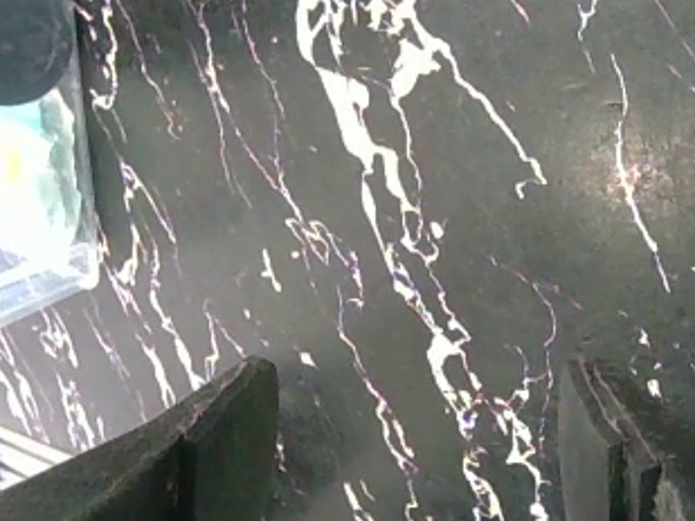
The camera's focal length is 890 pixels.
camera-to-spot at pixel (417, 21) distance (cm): 21.9
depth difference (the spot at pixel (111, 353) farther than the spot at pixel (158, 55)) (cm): 14.9
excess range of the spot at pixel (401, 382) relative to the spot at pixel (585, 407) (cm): 16.8
